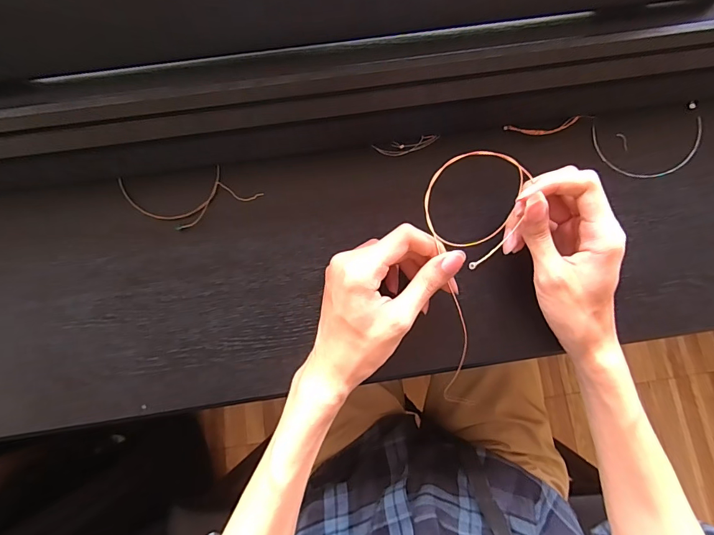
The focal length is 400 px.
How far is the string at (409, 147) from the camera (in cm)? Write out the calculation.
Edge pixels: (373, 149), (439, 137)
True size ≈ 5.5 cm
Size in pixels = √((439 - 373)² + (149 - 137)²) = 67 px
Depth = focal length × true size / size in pixels = 400 × 5.5 / 67 = 32.8 cm
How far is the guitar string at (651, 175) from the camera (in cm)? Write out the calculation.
Edge pixels: (592, 144), (702, 137)
True size ≈ 9.3 cm
Size in pixels = √((702 - 592)² + (144 - 137)²) = 110 px
Depth = focal length × true size / size in pixels = 400 × 9.3 / 110 = 33.8 cm
